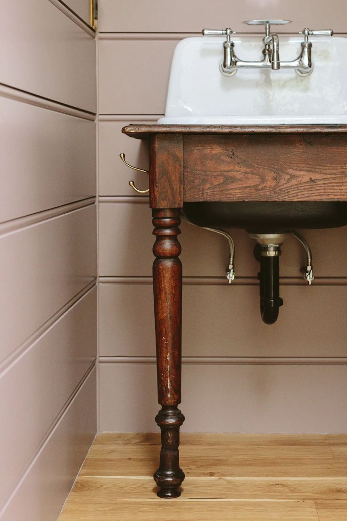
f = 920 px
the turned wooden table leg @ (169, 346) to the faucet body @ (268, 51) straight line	0.79 m.
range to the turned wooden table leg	2.01 m.
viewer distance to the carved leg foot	2.05 m.
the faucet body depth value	2.27 m.
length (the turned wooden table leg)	0.62 m.
